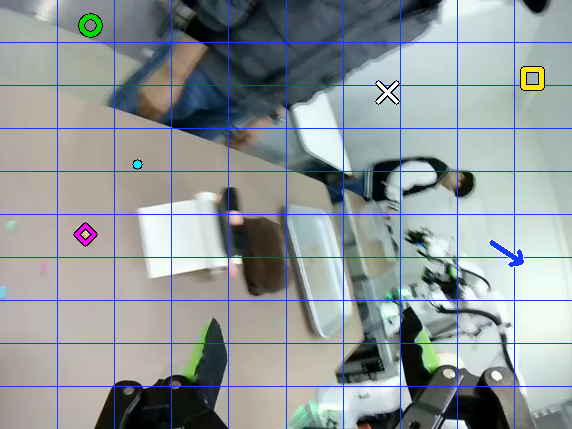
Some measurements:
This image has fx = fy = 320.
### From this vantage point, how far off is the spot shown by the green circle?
1238 mm

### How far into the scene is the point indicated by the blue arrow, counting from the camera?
2889 mm

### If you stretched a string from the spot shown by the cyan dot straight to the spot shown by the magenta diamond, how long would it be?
152 mm

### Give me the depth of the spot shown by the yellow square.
2292 mm

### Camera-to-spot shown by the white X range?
2875 mm

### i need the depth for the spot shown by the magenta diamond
351 mm

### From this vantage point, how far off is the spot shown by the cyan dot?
461 mm

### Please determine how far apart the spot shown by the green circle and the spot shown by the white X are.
2583 mm

